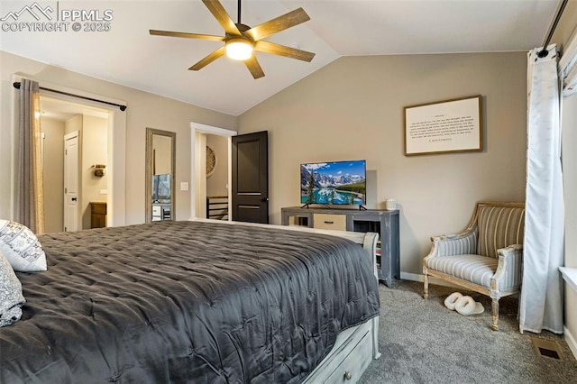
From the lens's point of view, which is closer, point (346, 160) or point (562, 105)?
point (562, 105)

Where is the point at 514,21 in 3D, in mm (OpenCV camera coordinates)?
(1886, -1427, 2404)

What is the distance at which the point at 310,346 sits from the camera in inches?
48.5

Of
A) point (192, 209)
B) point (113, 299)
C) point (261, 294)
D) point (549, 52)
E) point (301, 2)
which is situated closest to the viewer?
point (113, 299)

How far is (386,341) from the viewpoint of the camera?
2150 millimetres

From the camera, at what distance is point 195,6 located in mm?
2865

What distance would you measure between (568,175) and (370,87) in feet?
7.92

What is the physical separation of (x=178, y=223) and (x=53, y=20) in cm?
222

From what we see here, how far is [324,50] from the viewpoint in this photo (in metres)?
3.96

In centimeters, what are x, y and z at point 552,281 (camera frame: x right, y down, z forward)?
(205, 70, 224)

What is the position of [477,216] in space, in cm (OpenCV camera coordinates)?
(208, 27, 318)

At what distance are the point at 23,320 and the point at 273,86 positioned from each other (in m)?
4.48

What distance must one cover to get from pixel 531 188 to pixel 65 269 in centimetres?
306

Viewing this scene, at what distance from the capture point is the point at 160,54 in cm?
338

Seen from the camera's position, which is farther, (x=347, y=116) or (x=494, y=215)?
(x=347, y=116)

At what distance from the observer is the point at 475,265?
260 cm

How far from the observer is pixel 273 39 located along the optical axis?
3488 millimetres

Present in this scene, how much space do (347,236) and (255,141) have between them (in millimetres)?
3449

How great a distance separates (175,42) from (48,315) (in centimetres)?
328

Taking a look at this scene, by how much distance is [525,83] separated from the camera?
302 cm

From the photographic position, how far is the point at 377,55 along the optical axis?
3859mm

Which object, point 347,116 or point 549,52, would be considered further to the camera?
point 347,116

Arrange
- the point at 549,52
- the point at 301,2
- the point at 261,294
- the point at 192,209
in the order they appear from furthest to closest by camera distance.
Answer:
the point at 192,209 > the point at 301,2 > the point at 549,52 > the point at 261,294
